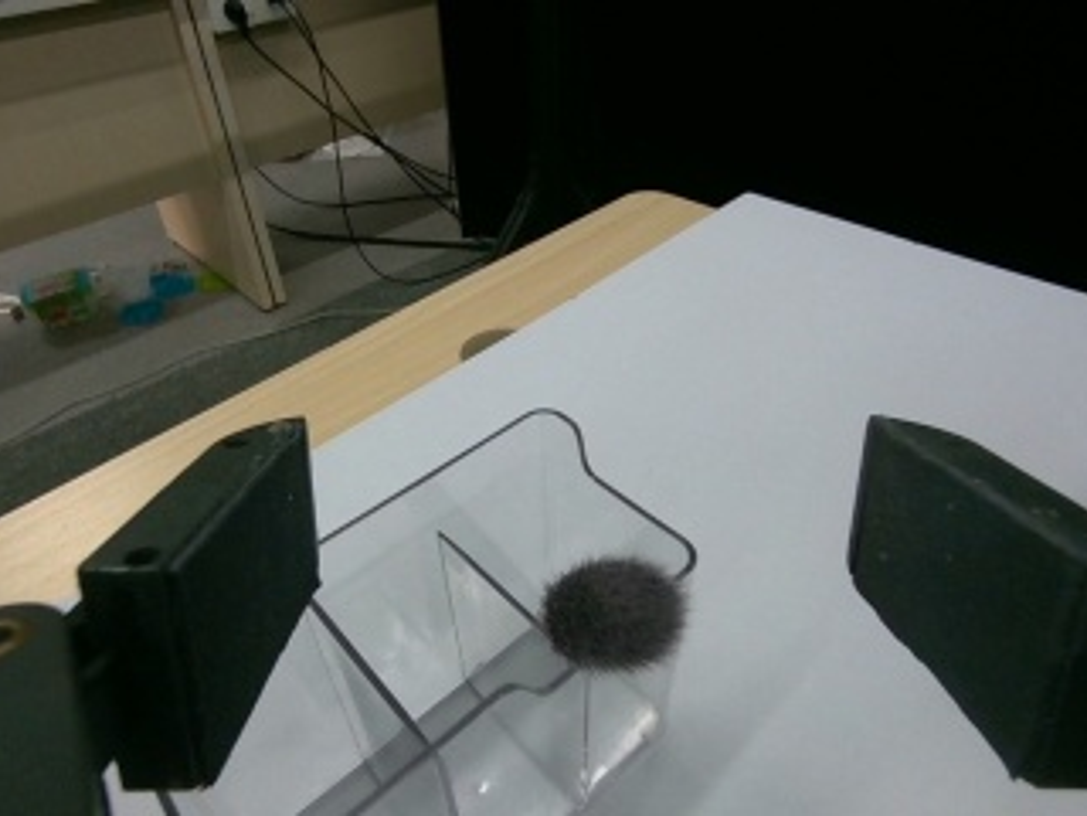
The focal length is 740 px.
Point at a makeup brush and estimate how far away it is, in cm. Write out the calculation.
Position in the image: (613, 603)
Endpoints: (545, 613), (684, 613)
Size in pixels = 684 - 545 = 139 px
Real size ≈ 2.5 cm
Distance from the camera = focal length × real size / size in pixels = 740 × 2.5 / 139 = 13.3 cm
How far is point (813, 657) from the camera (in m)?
0.263
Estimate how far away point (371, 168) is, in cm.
233.9
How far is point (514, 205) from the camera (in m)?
1.530
